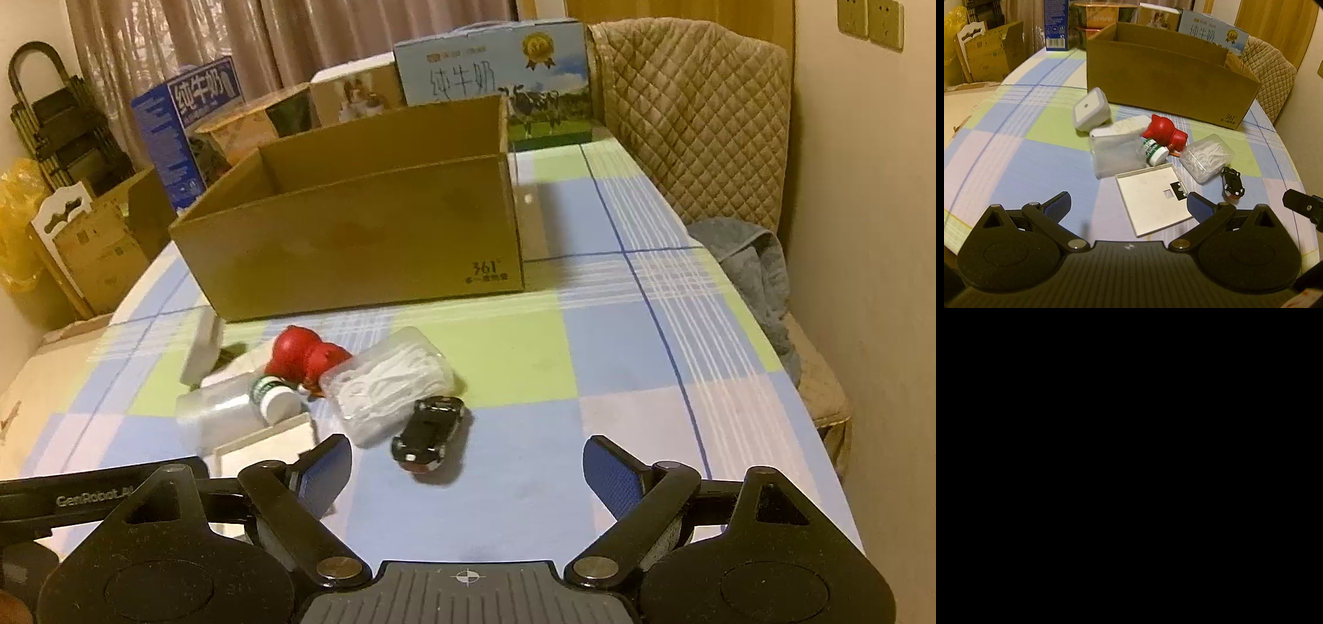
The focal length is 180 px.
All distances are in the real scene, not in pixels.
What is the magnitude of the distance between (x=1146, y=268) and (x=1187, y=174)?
223mm

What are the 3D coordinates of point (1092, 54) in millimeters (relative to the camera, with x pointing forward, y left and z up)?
(269, 64, 166)

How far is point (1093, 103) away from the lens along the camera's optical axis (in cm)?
26.4

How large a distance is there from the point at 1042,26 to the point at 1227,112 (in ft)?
5.628

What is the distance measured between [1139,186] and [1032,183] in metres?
0.146

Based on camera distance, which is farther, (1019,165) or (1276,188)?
(1276,188)

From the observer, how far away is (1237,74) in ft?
0.809

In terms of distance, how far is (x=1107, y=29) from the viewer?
0.324 meters

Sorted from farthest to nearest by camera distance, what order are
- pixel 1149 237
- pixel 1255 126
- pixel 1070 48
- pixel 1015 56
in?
pixel 1015 56
pixel 1070 48
pixel 1255 126
pixel 1149 237

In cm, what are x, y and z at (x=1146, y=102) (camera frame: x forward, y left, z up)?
(33.2, -3.3, 9.3)

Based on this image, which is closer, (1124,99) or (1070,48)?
(1124,99)

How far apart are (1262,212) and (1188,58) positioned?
0.836ft

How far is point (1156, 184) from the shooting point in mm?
237

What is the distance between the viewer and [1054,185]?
0.216 meters

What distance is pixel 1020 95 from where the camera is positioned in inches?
13.24

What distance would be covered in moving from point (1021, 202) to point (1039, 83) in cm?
30.8

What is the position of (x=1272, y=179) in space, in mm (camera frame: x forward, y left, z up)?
(264, -284, -58)

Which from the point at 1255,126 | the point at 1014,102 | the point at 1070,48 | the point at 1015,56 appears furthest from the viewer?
the point at 1015,56

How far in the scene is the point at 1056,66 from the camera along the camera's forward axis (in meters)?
0.438

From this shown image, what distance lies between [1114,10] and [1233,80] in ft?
1.288

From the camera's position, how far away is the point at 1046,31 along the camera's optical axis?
456mm

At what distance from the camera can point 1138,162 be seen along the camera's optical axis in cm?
25.5

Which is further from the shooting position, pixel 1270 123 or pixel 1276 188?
pixel 1270 123
